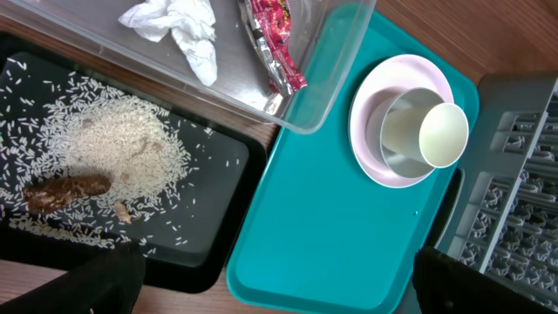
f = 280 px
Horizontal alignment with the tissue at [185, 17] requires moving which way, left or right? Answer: Left.
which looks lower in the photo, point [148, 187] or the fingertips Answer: The fingertips.
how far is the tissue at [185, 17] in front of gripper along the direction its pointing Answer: Roughly 20.4 cm.
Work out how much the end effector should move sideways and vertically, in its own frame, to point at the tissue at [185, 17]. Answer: Left: 8.2 cm, then up: 7.4 cm.
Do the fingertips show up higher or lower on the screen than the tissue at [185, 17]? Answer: Lower.
